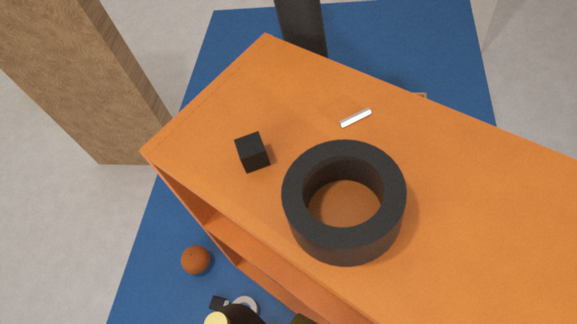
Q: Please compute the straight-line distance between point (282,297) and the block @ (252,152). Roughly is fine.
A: 46 centimeters.
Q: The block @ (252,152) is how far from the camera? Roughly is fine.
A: 43 centimeters.
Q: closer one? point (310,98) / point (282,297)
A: Point (310,98).
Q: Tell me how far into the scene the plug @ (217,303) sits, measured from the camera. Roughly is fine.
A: 80 centimeters.
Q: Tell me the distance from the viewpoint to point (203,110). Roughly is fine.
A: 51 centimeters.
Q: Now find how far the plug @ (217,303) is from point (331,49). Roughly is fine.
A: 79 centimeters.
